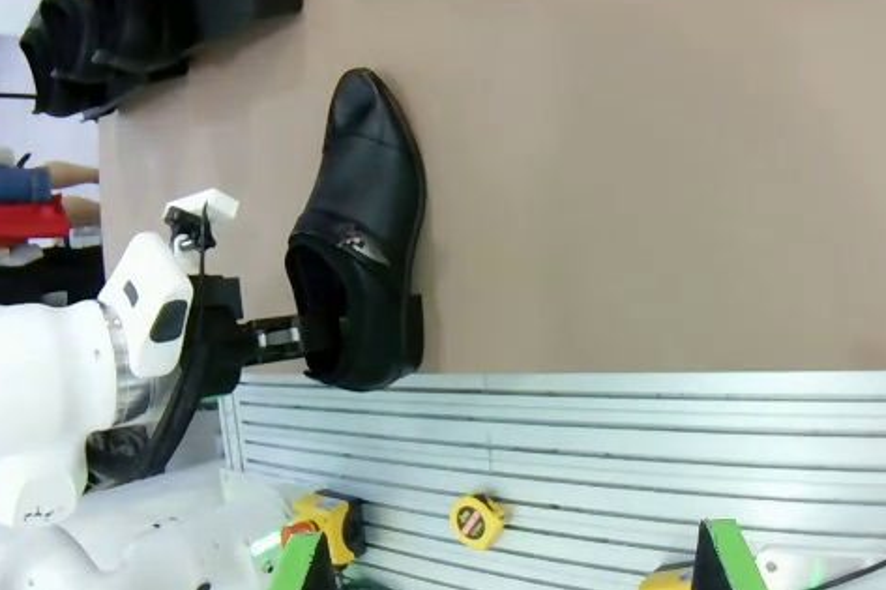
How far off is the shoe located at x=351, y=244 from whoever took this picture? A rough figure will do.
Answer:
0.52 m
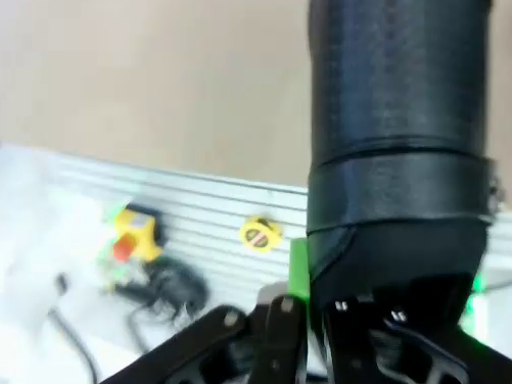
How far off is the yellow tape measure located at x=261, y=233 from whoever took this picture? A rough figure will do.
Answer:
0.57 m
